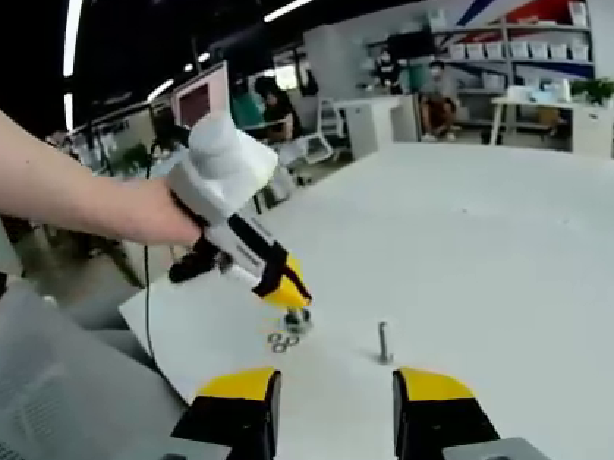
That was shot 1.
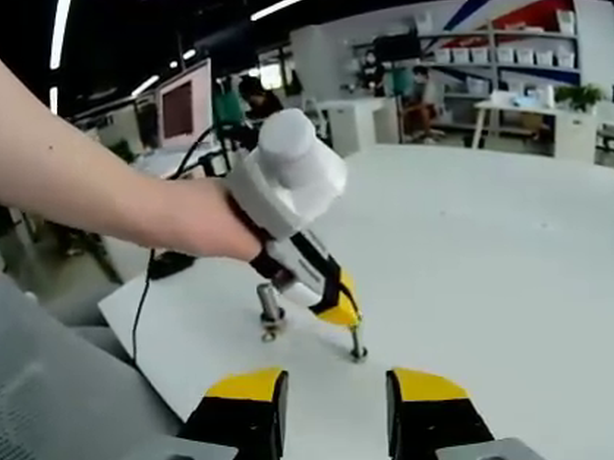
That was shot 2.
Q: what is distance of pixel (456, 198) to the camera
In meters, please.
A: 0.66 m
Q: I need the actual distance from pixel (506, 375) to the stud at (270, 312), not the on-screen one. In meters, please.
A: 0.30 m
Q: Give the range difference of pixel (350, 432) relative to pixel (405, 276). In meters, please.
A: -0.21 m
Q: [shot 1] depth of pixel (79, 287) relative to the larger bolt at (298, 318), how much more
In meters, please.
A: 2.13 m
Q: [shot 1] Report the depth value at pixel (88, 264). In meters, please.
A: 3.06 m
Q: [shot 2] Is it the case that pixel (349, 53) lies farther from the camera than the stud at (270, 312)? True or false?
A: True
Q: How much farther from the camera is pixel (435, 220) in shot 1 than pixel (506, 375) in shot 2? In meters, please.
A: 0.34 m
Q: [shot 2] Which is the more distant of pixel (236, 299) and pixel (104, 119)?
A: Pixel (104, 119)
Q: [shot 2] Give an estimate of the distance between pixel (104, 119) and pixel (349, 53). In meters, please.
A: 4.34 m
